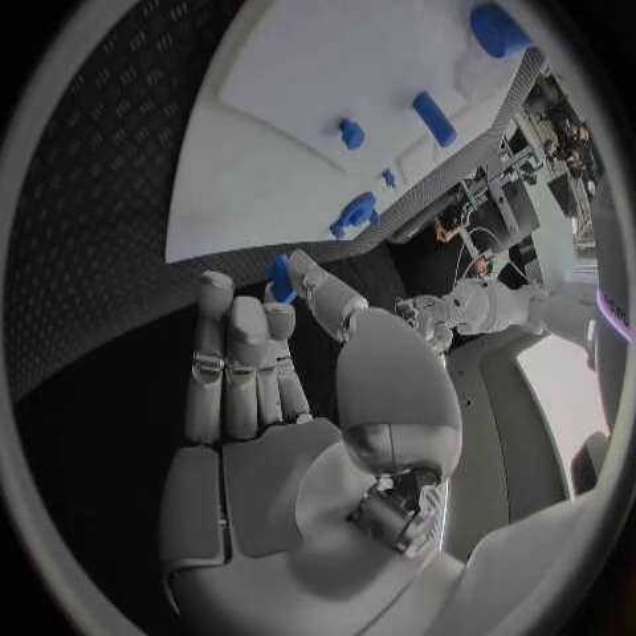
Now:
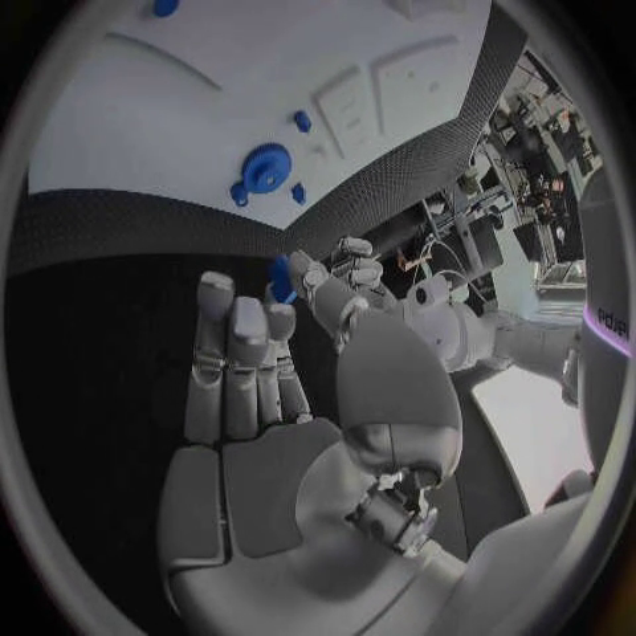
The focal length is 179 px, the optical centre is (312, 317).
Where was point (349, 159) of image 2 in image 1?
[409, 181]
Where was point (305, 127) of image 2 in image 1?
[392, 182]
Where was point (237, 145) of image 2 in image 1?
[343, 198]
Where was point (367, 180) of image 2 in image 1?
[418, 187]
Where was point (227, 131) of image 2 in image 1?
[340, 192]
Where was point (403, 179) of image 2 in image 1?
[445, 176]
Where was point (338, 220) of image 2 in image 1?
[392, 218]
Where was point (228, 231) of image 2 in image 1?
[316, 250]
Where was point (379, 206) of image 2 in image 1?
[424, 198]
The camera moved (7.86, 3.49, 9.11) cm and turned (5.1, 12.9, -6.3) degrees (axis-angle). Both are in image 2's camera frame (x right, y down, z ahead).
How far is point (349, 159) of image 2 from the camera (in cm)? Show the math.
Match in image 1: (409, 181)
Lens distortion: too large to triangulate
Depth: about 23.3 cm
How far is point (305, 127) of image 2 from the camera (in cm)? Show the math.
Match in image 1: (392, 182)
Lens distortion: too large to triangulate
Depth: about 13.8 cm
